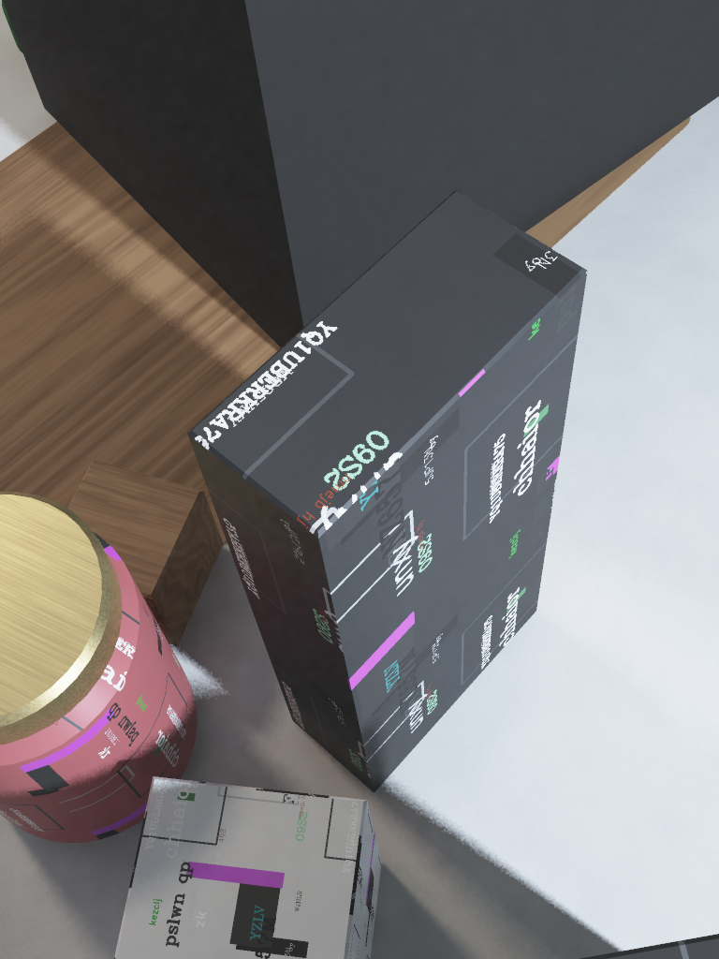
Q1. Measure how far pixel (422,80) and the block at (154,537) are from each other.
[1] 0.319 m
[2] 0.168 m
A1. [2] 0.168 m

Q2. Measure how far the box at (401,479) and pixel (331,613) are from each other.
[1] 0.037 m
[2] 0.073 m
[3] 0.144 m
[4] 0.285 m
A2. [1] 0.037 m

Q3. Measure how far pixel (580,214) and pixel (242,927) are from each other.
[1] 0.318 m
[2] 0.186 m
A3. [1] 0.318 m

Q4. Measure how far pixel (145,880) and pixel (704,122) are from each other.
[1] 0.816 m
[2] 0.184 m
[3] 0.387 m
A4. [3] 0.387 m

